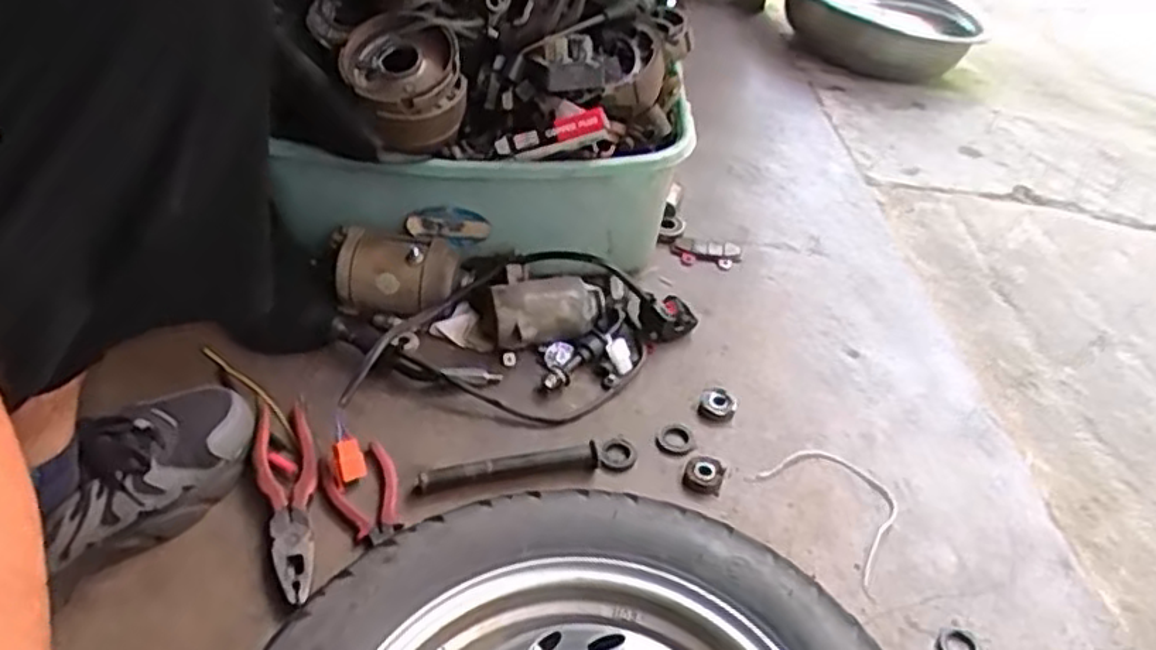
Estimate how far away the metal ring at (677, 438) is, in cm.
70.1
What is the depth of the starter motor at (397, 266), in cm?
78.3
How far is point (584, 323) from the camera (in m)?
0.734
